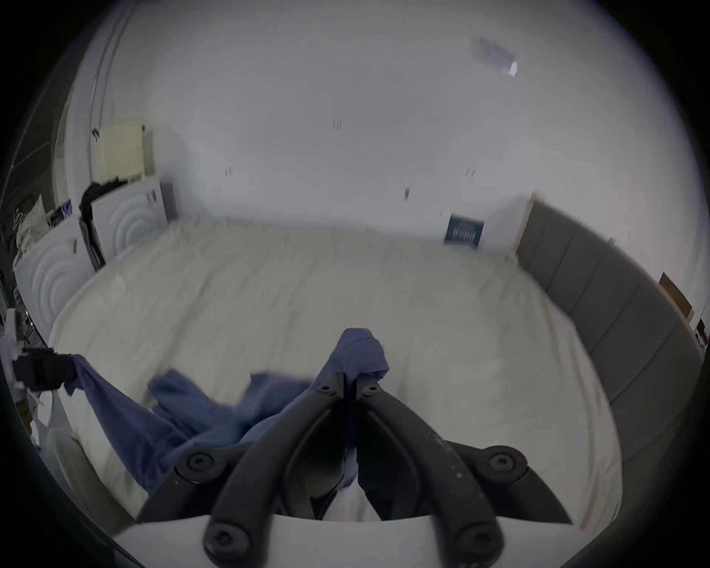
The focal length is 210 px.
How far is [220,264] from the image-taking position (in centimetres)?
60.0

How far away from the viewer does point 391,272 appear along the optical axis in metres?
0.628

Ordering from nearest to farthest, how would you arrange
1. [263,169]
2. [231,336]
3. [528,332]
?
[231,336] < [528,332] < [263,169]

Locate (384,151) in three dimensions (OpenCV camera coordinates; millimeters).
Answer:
(125, -583, 798)

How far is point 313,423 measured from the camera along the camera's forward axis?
64 millimetres

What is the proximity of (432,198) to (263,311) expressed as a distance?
838 mm

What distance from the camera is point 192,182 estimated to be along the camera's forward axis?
101.2 cm

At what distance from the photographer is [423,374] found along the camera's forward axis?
1.144 ft

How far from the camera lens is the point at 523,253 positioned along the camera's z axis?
0.728 meters

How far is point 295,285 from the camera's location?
0.538m

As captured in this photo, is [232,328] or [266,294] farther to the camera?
[266,294]

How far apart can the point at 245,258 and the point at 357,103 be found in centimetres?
79.4

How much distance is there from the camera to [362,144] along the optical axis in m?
0.797

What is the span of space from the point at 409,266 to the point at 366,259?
0.469 ft

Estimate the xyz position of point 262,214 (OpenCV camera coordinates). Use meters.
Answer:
(-0.522, -0.395, 1.066)

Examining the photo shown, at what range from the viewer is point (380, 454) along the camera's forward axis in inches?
2.47

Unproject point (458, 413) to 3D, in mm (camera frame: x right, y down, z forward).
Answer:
(172, 215, 282)

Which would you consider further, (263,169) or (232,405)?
(263,169)

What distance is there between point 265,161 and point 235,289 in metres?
0.772

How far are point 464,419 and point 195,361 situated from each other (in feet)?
1.653

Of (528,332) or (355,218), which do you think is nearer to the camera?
(528,332)

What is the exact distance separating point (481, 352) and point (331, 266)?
0.468 meters

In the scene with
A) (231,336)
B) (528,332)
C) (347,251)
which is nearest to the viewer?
(231,336)
